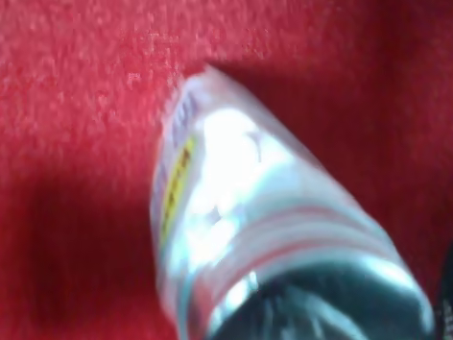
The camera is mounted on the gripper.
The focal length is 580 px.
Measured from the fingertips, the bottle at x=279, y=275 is 6 cm away.
